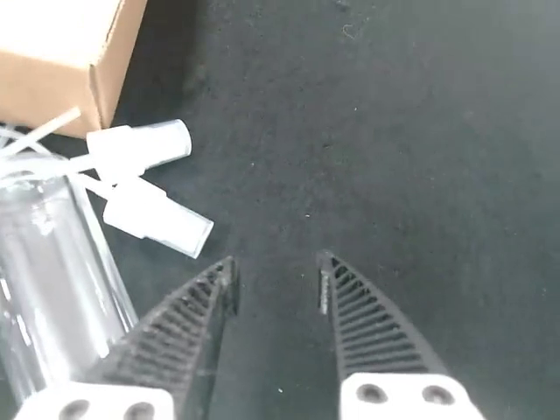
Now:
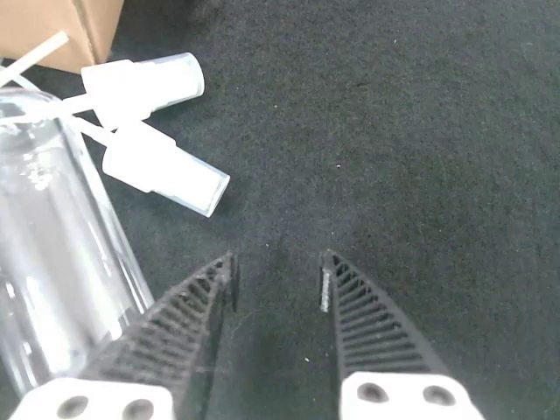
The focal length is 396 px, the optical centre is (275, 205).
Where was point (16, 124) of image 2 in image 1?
[29, 181]
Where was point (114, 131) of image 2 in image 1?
[114, 186]
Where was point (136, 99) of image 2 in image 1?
[133, 158]
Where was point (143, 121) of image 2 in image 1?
[140, 176]
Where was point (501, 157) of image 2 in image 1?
[449, 208]
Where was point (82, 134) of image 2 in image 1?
[86, 189]
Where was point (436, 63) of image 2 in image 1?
[391, 129]
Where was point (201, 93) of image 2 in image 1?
[189, 153]
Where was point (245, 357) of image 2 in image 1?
[222, 387]
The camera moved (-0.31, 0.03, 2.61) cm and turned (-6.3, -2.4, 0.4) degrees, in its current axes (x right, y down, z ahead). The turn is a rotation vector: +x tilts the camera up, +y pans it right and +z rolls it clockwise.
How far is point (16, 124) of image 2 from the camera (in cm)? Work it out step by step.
Match in image 1: (29, 181)
Lens distortion: small
Without the rotation = (29, 181) rotated by (6.3, 2.4, -0.4) degrees = (48, 140)
Shift in x = 48 - 16 = 32 px
Pixels from centre = 48 - 275 = -227 px
Depth = (focal length × move right - pixels from centre × move ahead) / shift = (396 × (-0.31) - (-227) × 2.61) / 32 = (-122.76 - (-592.47)) / 32 = 469.71 / 32 = 14.7 cm
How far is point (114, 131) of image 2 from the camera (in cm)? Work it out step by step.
Match in image 1: (114, 186)
Lens distortion: small
Without the rotation = (114, 186) rotated by (6.3, 2.4, -0.4) degrees = (131, 144)
Shift in x = 131 - 114 = 17 px
Pixels from centre = 131 - 275 = -144 px
Depth = (focal length × move right - pixels from centre × move ahead) / shift = (396 × (-0.31) - (-144) × 2.61) / 17 = (-122.76 - (-375.84)) / 17 = 253.08 / 17 = 14.9 cm
